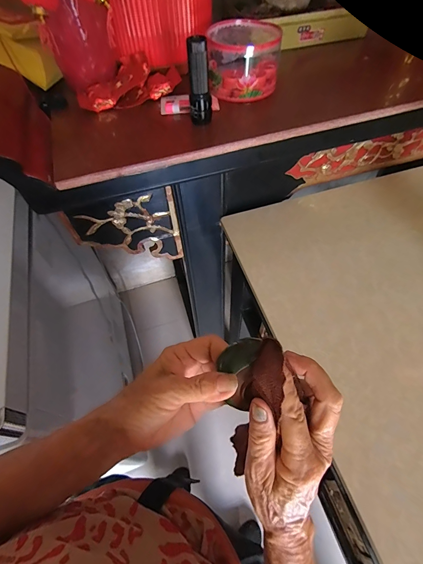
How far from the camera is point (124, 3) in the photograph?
1.401 ft

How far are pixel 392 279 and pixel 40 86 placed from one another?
2.083ft

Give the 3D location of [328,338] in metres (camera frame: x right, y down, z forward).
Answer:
(0.165, 0.079, 0.420)

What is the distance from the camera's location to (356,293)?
1.498 ft

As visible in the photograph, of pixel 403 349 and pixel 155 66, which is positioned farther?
pixel 155 66

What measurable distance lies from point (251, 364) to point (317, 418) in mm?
61

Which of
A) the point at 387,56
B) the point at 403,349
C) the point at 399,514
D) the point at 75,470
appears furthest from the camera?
the point at 387,56

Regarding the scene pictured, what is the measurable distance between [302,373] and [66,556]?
0.720 ft

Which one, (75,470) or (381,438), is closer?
(75,470)

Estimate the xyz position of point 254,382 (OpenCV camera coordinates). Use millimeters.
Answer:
(32, 75, 222)

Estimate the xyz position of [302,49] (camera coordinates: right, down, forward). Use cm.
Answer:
(17.2, -44.0, 56.3)

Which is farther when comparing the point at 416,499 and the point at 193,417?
the point at 416,499

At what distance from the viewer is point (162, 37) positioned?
0.479 meters

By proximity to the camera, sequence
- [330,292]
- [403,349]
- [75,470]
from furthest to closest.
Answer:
[330,292] → [403,349] → [75,470]

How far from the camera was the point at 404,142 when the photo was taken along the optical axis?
0.569m

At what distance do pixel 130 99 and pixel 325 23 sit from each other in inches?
15.60

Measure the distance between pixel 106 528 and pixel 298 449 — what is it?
199mm

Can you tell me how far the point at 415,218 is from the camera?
533 millimetres

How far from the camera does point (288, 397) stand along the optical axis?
21.2 cm

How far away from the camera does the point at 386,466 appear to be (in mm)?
336

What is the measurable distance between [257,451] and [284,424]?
0.100ft

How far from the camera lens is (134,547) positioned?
0.272 m

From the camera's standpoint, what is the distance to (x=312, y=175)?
0.566 meters
